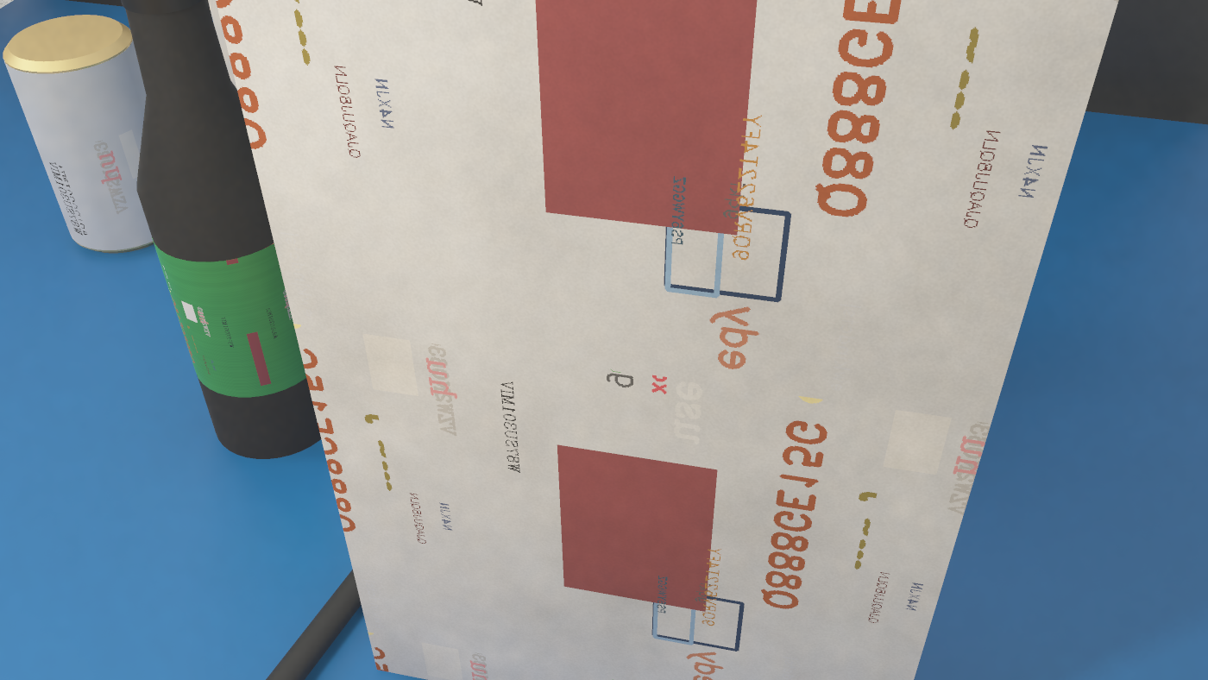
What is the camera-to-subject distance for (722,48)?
241 mm

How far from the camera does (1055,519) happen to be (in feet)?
1.620

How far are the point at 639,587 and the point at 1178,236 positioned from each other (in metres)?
0.464

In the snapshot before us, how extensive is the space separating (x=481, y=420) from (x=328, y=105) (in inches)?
4.17

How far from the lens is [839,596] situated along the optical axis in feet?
1.140

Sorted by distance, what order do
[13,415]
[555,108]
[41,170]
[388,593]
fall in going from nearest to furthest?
[555,108] < [388,593] < [13,415] < [41,170]

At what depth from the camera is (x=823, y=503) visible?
1.059 feet

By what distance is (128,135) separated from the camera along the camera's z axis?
0.616m

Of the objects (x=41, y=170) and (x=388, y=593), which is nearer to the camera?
(x=388, y=593)

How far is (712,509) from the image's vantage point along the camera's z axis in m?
0.335

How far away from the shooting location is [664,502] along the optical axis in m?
0.338

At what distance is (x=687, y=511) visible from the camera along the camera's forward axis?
13.31 inches

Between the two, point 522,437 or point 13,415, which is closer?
point 522,437

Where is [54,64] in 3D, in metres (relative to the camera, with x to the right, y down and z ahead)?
(-0.285, -0.143, 0.577)

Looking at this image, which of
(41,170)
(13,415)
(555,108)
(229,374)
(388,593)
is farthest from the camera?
(41,170)

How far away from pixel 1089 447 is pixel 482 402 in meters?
0.335

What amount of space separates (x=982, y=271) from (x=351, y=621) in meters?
0.303

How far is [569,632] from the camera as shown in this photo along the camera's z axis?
392 millimetres

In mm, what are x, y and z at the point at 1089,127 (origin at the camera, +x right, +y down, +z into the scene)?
(332, -146, 761)

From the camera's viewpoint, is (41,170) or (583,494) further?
(41,170)

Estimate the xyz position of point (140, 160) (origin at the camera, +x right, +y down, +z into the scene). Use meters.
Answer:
(-0.185, -0.072, 0.444)

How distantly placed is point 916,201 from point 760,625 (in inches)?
6.65

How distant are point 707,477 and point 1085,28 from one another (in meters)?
0.161
